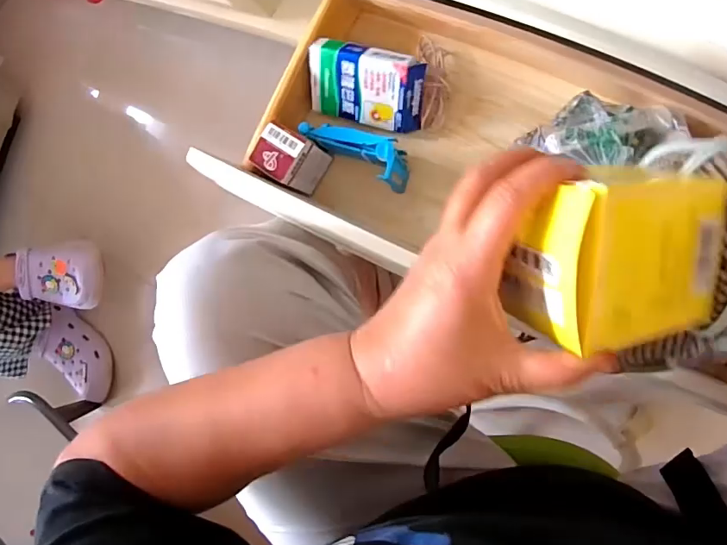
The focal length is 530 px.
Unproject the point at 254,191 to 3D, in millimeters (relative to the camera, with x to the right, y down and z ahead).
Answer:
(-98, -70, 461)

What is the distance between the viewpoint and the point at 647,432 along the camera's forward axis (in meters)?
0.576

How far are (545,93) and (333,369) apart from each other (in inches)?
15.25

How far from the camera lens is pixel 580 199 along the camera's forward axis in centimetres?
19.7

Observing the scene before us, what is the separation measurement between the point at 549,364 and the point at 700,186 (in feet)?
0.375

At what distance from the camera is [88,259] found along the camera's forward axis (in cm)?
75.5

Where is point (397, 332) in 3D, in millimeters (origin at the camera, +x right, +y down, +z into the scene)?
(15, 27, 234)

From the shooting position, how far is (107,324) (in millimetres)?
910

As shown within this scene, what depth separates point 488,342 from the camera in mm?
219

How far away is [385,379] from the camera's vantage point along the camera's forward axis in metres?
0.230

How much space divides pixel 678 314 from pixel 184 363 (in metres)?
0.291

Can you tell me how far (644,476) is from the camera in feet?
1.340

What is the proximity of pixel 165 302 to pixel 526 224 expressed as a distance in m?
0.237

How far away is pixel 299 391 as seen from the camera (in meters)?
0.240

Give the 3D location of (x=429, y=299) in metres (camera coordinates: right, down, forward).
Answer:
(0.028, 0.012, 0.225)

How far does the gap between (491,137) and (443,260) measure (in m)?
0.342

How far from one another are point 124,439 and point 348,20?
1.612 feet

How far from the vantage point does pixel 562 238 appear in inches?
8.09
